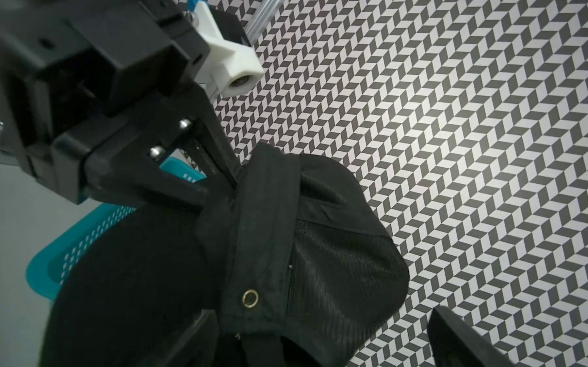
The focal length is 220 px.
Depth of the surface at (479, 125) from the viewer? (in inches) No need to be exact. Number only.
18
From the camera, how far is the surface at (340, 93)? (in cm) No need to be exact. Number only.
58
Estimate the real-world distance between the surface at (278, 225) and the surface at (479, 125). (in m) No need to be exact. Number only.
0.54
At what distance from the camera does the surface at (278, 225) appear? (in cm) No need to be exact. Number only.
12
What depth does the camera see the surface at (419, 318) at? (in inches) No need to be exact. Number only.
19
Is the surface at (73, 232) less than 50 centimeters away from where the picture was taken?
yep
